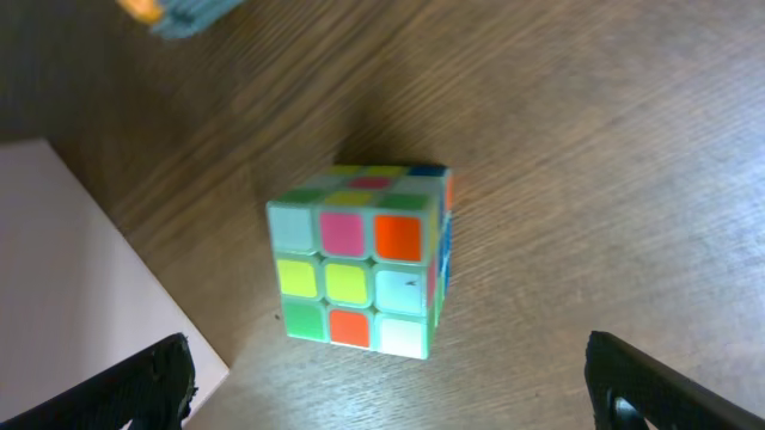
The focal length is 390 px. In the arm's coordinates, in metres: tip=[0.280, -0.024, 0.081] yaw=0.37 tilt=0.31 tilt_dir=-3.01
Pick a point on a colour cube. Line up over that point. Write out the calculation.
Colour cube: at (360, 225)
Spot straight below the gripper: (410, 285)
Error right in the picture ≈ -0.017 m
Error up in the picture ≈ 0.020 m
Picture right, in the arm's axes = (cos(yaw), sin(yaw)) = (cos(0.37), sin(0.37)) = (0.932, 0.362)
Picture up, in the arm's axes = (-sin(yaw), cos(yaw)) = (-0.362, 0.932)
Move = error right · picture right + error up · picture up = -0.017 · (0.932, 0.362) + 0.020 · (-0.362, 0.932) = (-0.023, 0.012) m
Goal = tip + move = (0.280, -0.024) + (-0.023, 0.012) = (0.257, -0.012) m
Length of the move = √((-0.023)² + 0.012²) = 0.026 m
Lined up to begin with (within 0.02 m)? 0.026 ≥ 0.02, so no
